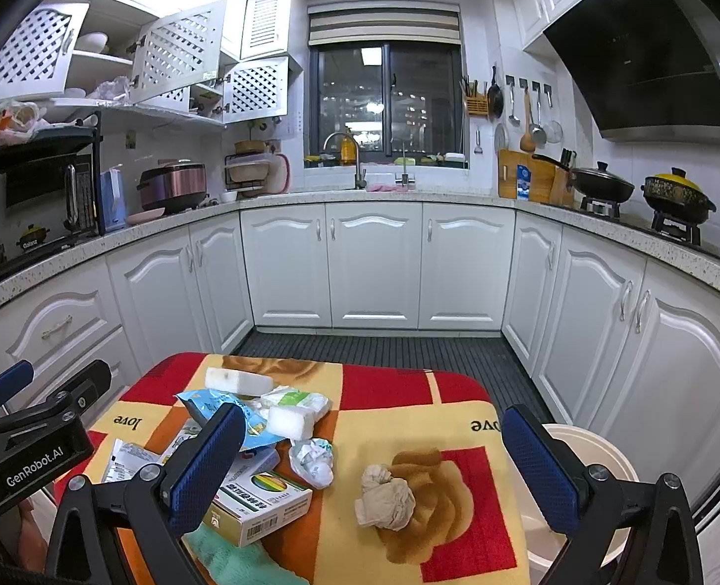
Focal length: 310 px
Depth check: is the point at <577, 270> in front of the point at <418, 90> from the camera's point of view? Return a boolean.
True
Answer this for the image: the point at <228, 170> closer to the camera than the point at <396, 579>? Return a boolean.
False
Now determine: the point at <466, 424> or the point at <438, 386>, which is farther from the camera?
The point at <438, 386>
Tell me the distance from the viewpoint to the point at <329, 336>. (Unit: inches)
65.3 in
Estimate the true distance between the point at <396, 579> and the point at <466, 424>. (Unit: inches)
8.5 in
